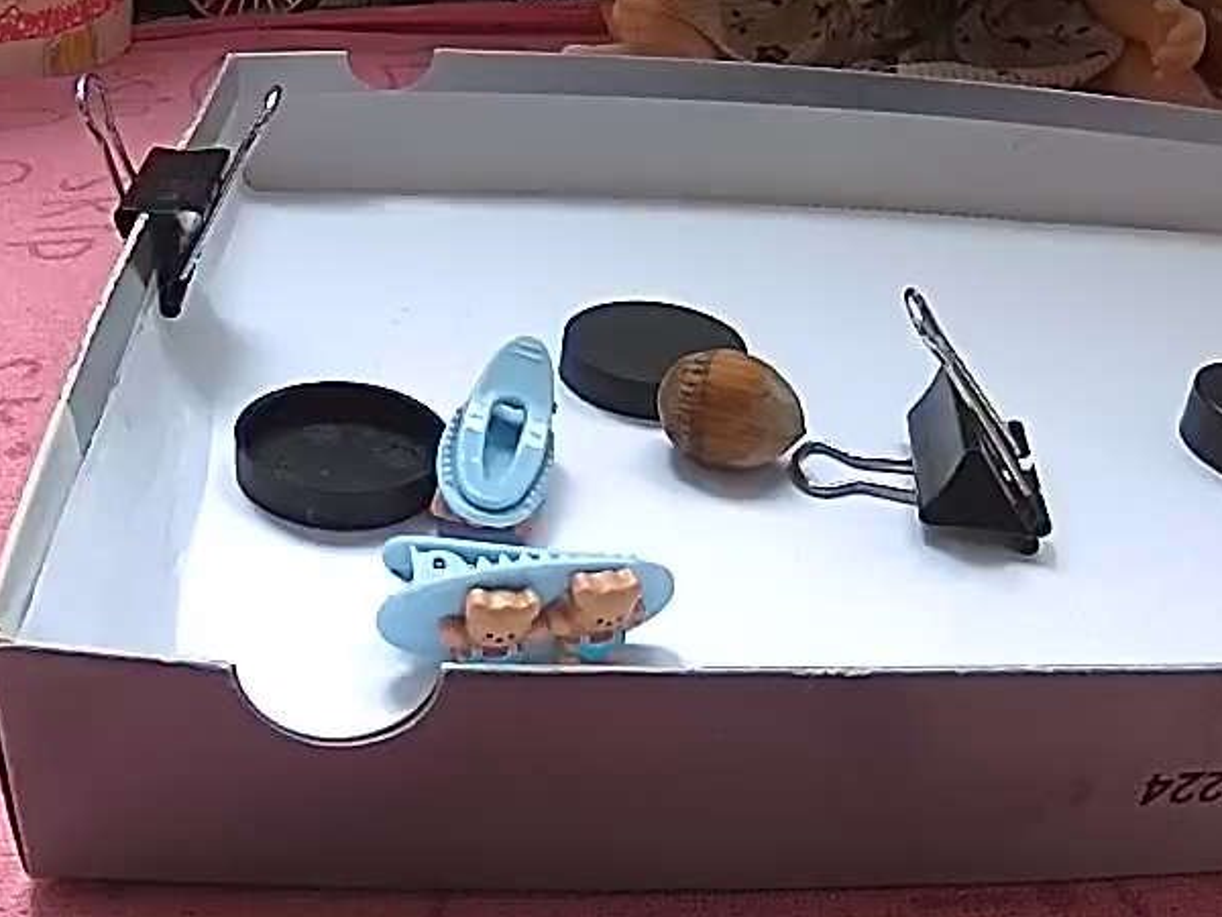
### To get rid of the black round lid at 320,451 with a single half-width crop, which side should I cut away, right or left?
left

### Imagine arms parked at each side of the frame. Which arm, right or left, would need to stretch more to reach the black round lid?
right

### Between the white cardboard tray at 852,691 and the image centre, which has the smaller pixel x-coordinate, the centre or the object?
the centre

